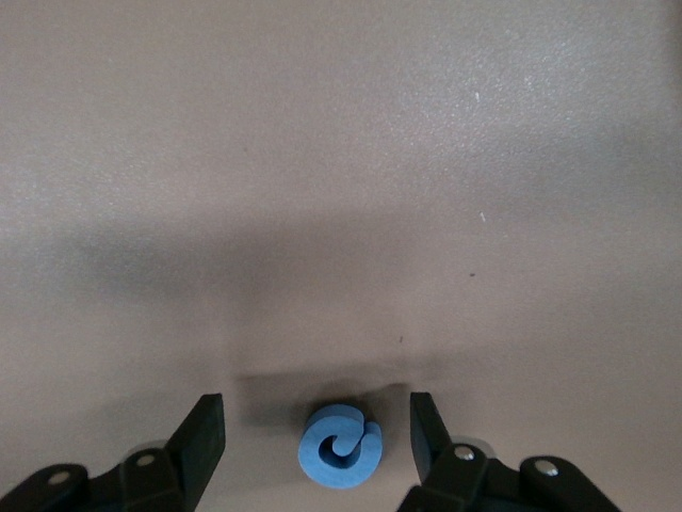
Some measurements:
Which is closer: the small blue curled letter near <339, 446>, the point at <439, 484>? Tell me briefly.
The point at <439, 484> is closest.
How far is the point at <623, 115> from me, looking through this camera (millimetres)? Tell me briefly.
Looks like 144 millimetres.
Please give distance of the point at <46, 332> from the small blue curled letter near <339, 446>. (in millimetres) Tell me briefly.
I'd say 123 millimetres.
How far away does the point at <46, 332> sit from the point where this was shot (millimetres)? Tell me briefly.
I'd say 161 millimetres.
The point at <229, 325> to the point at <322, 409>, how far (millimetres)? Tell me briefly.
I'd say 49 millimetres.
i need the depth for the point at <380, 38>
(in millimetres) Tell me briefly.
Roughly 141 millimetres.
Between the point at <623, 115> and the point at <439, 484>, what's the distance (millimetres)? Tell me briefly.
Best guess: 137 millimetres.
